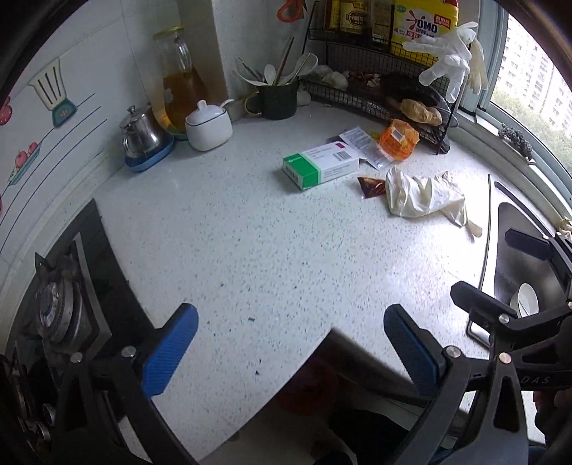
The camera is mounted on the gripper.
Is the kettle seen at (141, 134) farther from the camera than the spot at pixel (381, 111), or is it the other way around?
spot at pixel (381, 111)
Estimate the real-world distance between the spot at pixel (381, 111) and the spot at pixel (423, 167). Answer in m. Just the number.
0.166
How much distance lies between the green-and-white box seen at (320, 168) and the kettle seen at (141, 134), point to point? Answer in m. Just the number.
0.364
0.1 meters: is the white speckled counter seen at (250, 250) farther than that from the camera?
Yes
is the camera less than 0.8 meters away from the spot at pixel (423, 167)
Yes
